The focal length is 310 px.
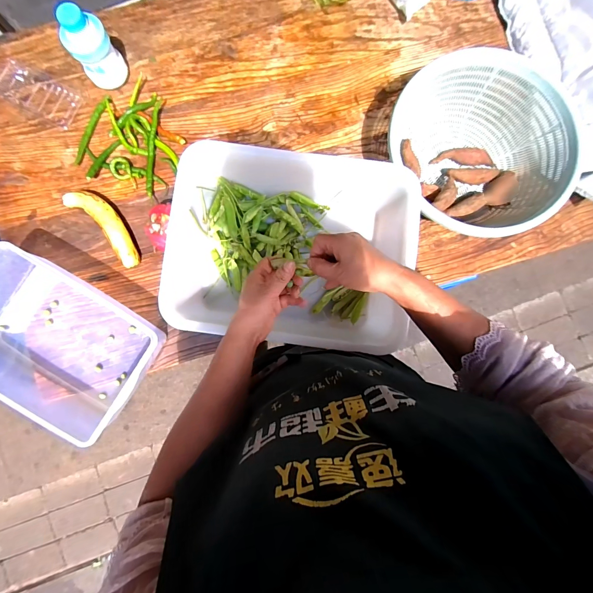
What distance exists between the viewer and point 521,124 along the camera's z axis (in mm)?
608

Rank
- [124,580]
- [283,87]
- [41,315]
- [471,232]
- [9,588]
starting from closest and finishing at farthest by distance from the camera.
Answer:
[124,580], [471,232], [41,315], [283,87], [9,588]

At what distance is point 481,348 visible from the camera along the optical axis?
13.26 inches

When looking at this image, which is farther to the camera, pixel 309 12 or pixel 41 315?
pixel 309 12

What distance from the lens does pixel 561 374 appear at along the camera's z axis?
30.8 centimetres

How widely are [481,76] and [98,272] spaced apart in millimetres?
806

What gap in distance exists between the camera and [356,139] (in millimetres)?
641

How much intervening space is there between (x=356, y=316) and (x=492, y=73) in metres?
0.498

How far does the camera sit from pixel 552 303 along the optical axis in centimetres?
149.1

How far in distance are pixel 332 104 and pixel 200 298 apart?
485 mm

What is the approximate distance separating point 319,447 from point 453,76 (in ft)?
2.207

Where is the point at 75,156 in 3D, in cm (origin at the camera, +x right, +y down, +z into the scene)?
(-44.3, -28.0, 60.5)

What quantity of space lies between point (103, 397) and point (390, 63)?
885mm

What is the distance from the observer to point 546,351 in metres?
0.323

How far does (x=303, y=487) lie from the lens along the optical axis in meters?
0.204

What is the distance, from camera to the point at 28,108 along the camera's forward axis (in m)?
0.603

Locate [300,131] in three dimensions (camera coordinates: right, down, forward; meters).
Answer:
(0.008, -0.340, 0.638)

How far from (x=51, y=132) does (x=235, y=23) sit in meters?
0.443

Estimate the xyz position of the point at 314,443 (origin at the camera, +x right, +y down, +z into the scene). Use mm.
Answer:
(14, 113, 244)

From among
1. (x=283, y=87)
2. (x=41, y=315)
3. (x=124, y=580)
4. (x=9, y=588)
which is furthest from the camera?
(x=9, y=588)

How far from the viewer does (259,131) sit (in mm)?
633

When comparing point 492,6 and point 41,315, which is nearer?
point 41,315

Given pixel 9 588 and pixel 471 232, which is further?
pixel 9 588
